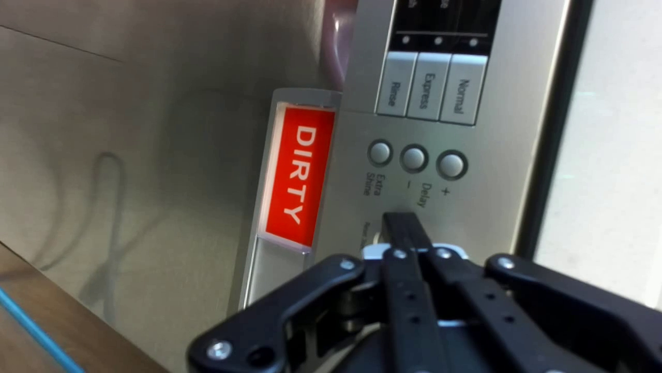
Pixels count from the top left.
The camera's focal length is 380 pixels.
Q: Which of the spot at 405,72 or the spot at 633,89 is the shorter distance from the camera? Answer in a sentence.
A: It's the spot at 633,89.
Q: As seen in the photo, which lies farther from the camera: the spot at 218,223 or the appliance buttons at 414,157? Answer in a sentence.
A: It's the spot at 218,223.
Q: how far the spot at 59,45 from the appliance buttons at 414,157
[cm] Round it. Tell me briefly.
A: 43 cm or so.
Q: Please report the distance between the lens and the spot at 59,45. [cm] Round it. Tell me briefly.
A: Roughly 41 cm.
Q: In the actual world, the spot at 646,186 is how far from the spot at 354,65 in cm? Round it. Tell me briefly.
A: About 13 cm.
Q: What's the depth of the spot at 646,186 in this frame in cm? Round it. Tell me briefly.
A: Roughly 14 cm.
